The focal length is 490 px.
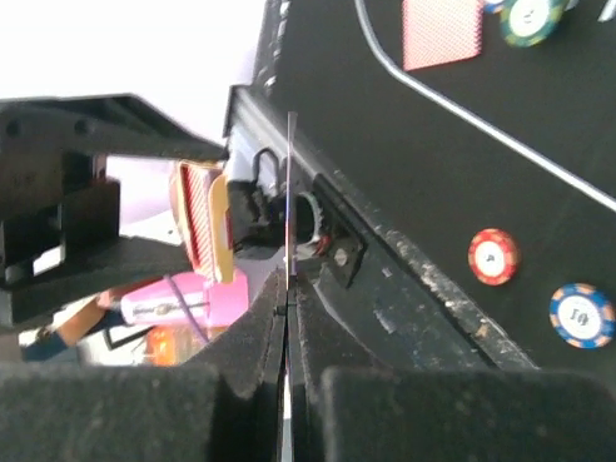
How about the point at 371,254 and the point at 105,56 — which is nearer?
the point at 371,254

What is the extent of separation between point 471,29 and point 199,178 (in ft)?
0.832

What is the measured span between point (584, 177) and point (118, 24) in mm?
605

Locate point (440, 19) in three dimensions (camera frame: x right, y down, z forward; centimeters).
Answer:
(11.0, -17.6, 40.4)

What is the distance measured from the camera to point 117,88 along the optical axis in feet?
2.334

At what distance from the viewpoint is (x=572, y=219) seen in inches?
12.94

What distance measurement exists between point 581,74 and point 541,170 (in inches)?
2.64

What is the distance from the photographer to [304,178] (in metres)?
0.638

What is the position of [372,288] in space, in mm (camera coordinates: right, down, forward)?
(69, 62, 537)

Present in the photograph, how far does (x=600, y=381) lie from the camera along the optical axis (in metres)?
0.326

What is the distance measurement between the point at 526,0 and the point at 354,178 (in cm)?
25.9

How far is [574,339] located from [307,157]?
386 mm

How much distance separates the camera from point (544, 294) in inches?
13.93

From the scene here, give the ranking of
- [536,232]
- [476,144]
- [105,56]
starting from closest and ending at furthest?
1. [536,232]
2. [476,144]
3. [105,56]

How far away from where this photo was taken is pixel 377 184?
507 mm

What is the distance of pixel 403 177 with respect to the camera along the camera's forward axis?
0.471 metres

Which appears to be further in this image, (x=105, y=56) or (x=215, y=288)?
(x=215, y=288)

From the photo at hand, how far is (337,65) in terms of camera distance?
54.4 centimetres

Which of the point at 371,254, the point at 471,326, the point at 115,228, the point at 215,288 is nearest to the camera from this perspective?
the point at 115,228

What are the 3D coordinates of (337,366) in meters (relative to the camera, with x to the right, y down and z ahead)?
(0.004, 0.021, 0.076)

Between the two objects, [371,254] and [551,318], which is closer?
[551,318]

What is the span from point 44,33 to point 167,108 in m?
0.203

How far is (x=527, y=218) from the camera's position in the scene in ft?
1.176
